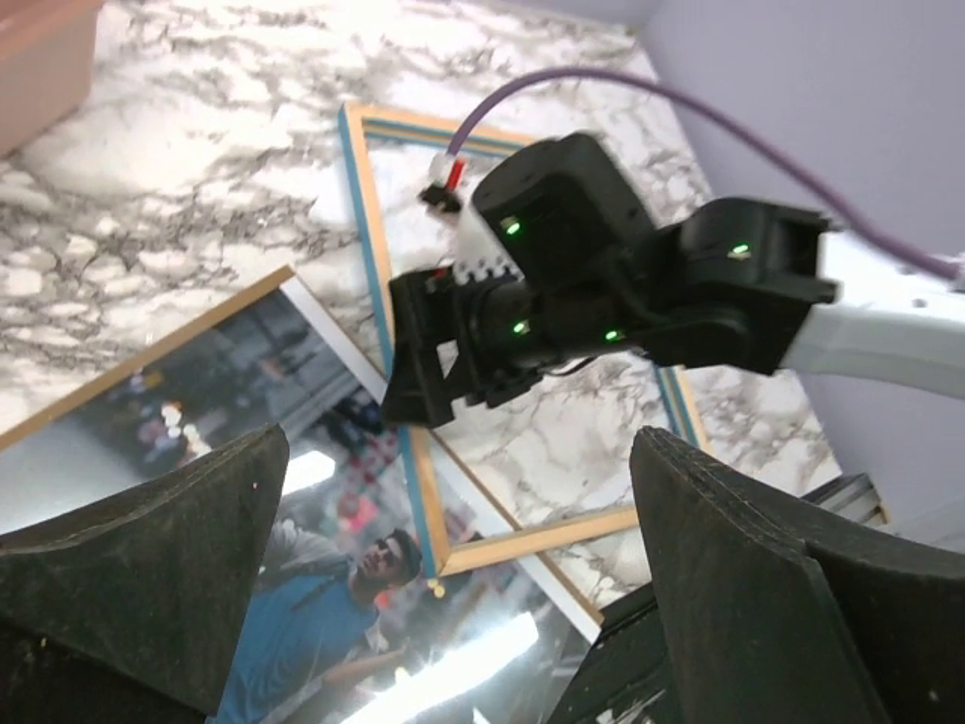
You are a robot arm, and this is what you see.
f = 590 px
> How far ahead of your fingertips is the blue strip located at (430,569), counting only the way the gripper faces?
The fingertips would draw level with the blue strip located at (430,569) after a forward move of 8.8 centimetres.
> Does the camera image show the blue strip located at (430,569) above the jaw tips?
No.
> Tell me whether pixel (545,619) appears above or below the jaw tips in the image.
In the image, pixel (545,619) is below the jaw tips.
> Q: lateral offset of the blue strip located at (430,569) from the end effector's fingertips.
For the fingers to line up with the blue strip located at (430,569), the hand should shift 3.6 centimetres to the left.
